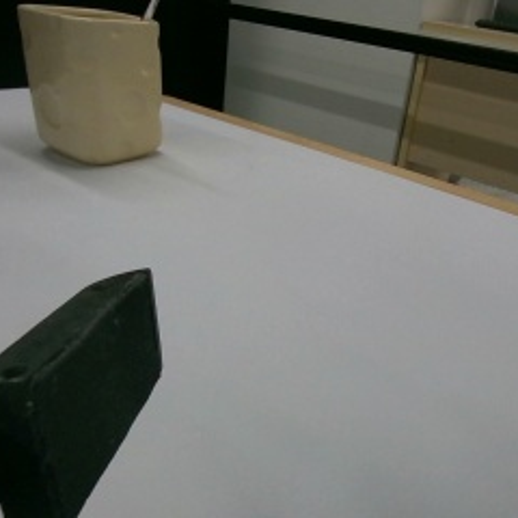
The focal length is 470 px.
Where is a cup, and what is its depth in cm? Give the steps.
Location: (91, 50)
Edges: (29, 84), (160, 84)
Size in the image = 160 − 29 = 131 px
Real size ≈ 9.9 cm
Distance = focal length × real size / size in the image = 470 × 9.9 / 131 = 35.5 cm
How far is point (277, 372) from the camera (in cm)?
20.4
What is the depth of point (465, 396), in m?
0.206
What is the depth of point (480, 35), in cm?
130.2
